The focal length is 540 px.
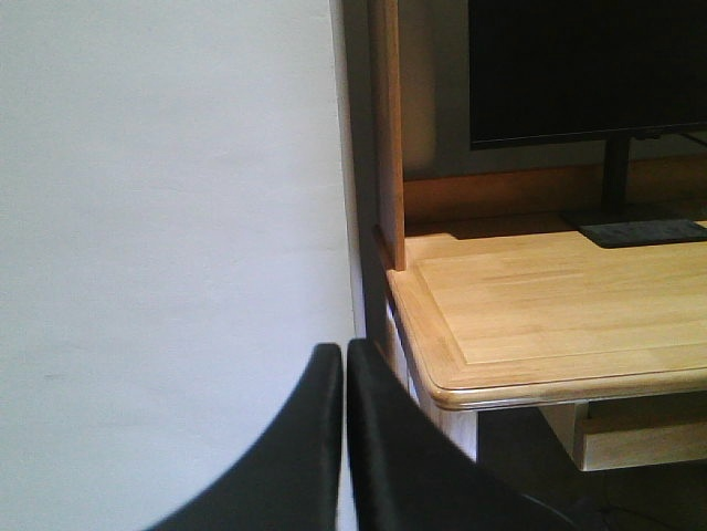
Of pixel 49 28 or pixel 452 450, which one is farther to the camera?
pixel 49 28

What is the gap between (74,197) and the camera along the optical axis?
28.99 inches

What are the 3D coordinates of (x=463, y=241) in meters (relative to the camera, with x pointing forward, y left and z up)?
(0.889, -0.196, 0.000)

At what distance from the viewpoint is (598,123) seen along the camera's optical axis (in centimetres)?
80.7

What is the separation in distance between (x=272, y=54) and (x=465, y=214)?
1.583 ft

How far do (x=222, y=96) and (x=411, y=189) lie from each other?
1.347 feet

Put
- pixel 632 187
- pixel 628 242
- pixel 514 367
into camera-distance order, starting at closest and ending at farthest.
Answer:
pixel 514 367, pixel 628 242, pixel 632 187

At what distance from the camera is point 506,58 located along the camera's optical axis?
768 millimetres

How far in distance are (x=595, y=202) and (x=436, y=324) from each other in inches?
21.37

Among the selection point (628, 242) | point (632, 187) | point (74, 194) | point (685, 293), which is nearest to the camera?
point (685, 293)

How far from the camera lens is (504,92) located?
78.5 cm

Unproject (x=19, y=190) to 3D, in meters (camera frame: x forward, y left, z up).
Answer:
(0.728, 0.425, 0.067)

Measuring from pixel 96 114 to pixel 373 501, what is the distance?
0.734m

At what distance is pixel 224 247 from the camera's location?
77.4 cm

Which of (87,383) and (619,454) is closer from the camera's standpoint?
(619,454)

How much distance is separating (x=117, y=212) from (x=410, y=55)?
543 millimetres

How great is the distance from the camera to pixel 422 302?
68.6 centimetres

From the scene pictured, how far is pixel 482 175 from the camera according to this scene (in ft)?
3.244

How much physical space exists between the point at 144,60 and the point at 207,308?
34.6 centimetres

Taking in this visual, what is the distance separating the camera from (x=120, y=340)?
811 mm

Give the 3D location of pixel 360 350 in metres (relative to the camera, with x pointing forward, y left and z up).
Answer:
(0.114, -0.004, -0.023)

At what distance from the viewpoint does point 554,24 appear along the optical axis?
2.475 feet
